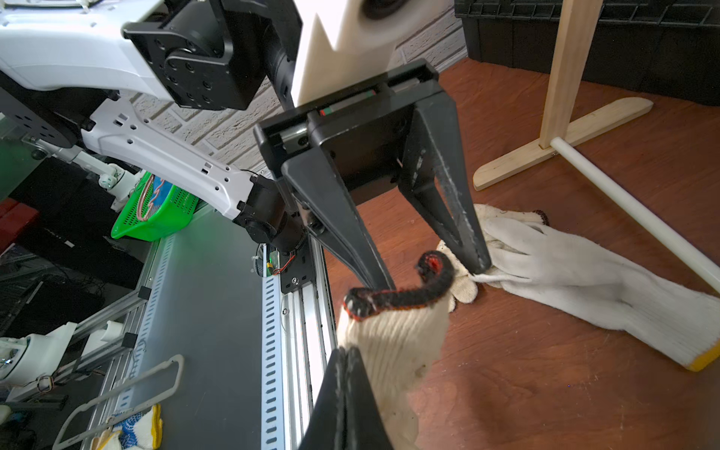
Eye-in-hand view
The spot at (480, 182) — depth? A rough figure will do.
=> About 37 cm.
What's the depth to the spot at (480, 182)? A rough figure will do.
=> It's 38 cm away.
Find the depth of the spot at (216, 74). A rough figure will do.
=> I'd say 16 cm.
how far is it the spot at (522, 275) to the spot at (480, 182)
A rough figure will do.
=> Best guess: 14 cm.
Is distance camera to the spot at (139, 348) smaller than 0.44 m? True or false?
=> false
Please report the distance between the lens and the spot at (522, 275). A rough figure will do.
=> Somewhere near 29 cm.
